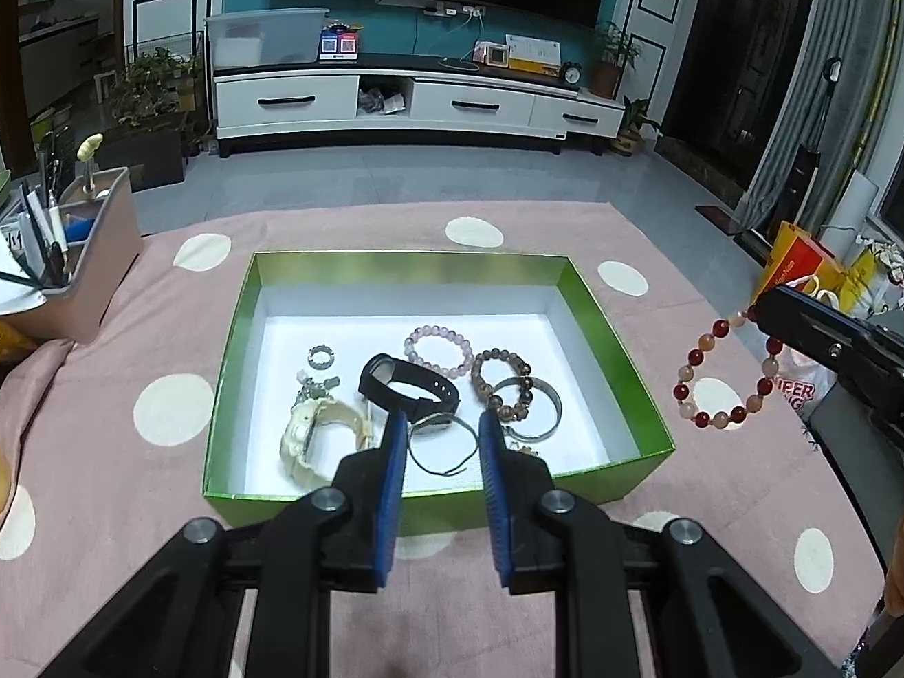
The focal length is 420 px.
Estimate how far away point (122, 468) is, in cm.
22.7
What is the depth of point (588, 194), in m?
1.775
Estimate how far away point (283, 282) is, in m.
0.336
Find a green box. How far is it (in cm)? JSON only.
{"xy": [346, 272], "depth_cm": 34.2}
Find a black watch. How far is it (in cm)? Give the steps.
Location: (381, 368)
Endpoints: (362, 370), (454, 412)
Size in the image = sqrt((454 - 362)^2 + (412 - 370)^2) = 101 px
Real size ≈ 7.1 cm
Distance from the camera = focal length * real size / size in the image = 420 * 7.1 / 101 = 29.5 cm
